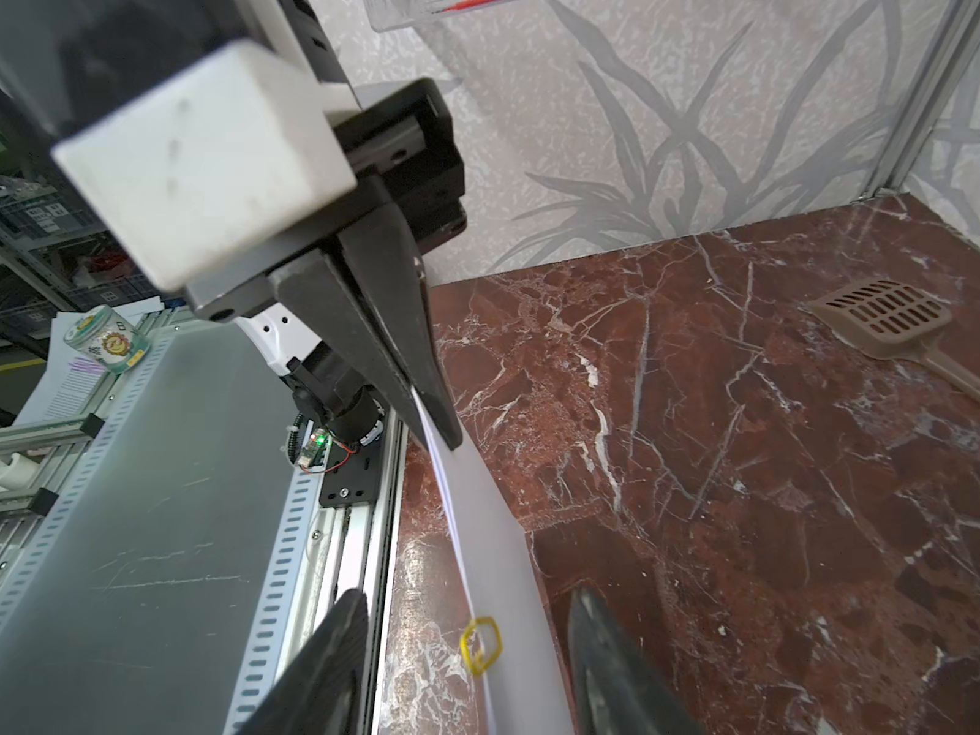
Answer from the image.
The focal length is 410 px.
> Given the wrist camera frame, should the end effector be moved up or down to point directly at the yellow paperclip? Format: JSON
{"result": "down"}
